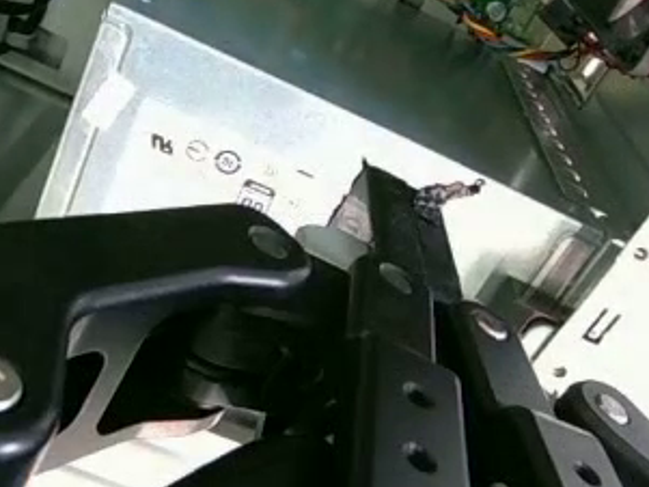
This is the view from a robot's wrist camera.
What's the spatial distance between point (561, 117) and point (406, 285)?
A) 20.3 cm
B) 42.4 cm
Answer: A)
How far is point (346, 106) located from point (561, 251)?
A) 6.9 cm
B) 13.4 cm
Answer: A)
Are the camera and point (561, 251) separated by more than 10 cm?
A) Yes
B) No
Answer: A)
Need depth of point (343, 169) from the camera.
A) 32.5 cm
B) 72.2 cm
C) 48.5 cm
D) 21.8 cm
Answer: D)
